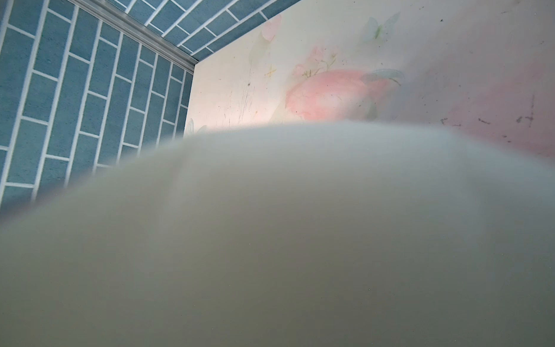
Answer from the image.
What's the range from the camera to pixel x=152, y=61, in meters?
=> Looks like 0.59 meters.
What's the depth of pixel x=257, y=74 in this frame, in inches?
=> I'd say 17 inches.
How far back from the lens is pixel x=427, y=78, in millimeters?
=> About 226 millimeters.
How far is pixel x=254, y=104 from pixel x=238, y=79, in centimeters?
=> Roughly 9 centimeters in a straight line.
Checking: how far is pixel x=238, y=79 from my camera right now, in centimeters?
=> That's 47 centimeters.
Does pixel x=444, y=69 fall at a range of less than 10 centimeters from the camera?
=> No.
